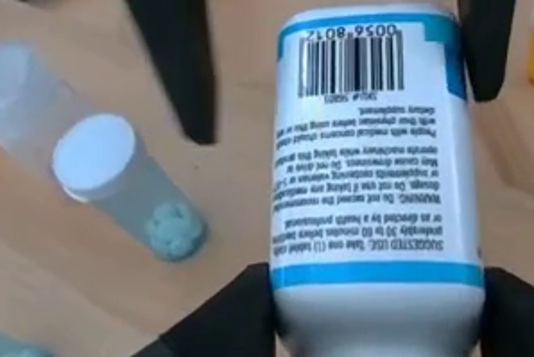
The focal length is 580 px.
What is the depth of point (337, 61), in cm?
10.7
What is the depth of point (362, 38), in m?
0.108
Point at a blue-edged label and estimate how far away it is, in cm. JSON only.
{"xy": [371, 156], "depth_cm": 10.0}
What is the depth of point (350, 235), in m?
0.095
